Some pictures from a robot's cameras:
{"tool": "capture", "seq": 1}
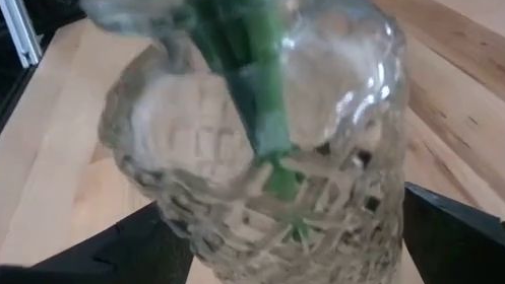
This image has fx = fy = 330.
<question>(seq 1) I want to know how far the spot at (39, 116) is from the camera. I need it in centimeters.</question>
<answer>Roughly 32.1 cm</answer>
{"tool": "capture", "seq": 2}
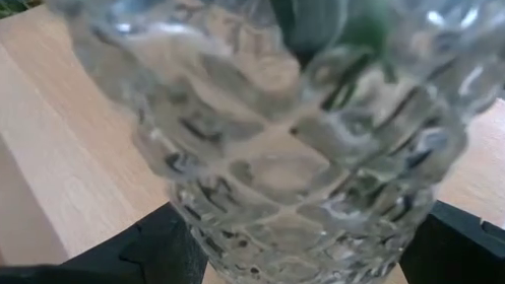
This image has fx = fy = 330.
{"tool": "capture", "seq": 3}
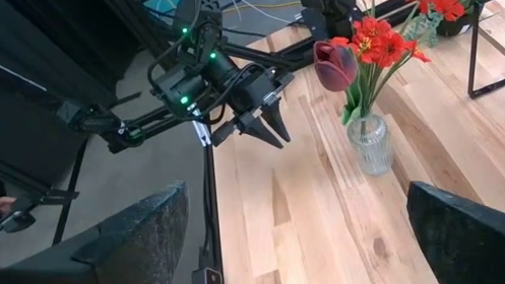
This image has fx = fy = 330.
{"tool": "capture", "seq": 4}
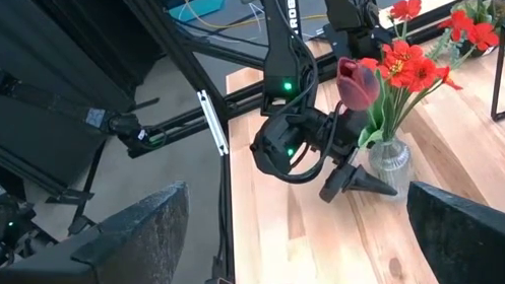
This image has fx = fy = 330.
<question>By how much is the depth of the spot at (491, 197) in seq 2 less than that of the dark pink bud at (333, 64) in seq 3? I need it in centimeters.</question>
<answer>15.3 cm</answer>
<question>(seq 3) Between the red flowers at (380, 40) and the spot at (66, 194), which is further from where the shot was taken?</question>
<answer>The spot at (66, 194)</answer>
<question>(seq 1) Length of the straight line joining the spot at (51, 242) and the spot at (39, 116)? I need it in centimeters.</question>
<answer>Roughly 16.9 cm</answer>
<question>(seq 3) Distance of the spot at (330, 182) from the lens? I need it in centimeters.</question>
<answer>Roughly 55.2 cm</answer>
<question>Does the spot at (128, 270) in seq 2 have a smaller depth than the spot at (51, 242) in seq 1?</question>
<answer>Yes</answer>
